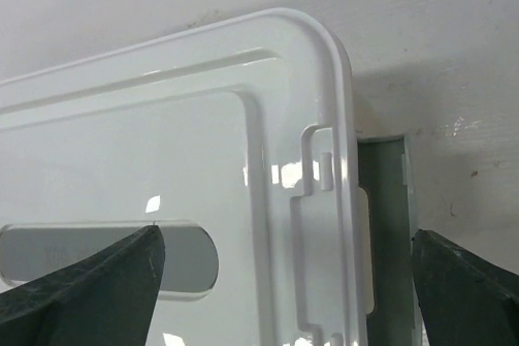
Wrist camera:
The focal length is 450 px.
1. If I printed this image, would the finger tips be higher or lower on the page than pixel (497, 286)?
Higher
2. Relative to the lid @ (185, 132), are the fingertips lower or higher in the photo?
Lower
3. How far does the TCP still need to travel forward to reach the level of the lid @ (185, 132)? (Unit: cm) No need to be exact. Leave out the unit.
7
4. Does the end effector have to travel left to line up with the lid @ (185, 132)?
Yep
